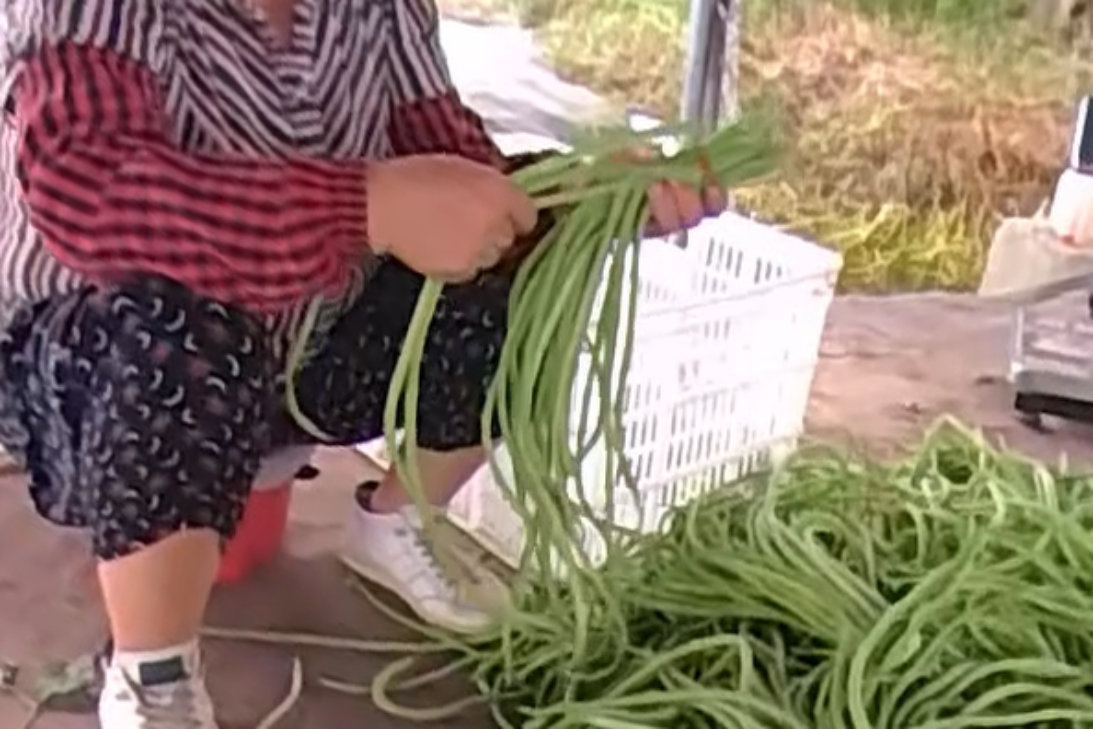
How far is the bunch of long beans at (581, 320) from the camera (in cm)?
98.4
